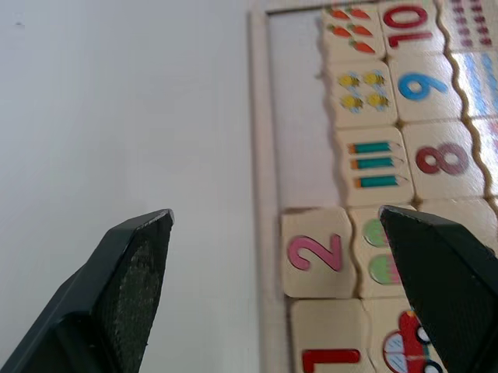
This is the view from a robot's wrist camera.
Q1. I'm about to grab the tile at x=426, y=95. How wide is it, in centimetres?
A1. 2.6 centimetres

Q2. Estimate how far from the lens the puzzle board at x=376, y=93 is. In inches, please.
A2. 5.6 inches

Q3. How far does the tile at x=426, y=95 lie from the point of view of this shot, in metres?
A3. 0.139 metres

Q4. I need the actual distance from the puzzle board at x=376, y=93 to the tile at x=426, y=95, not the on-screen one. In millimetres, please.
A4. 22 millimetres

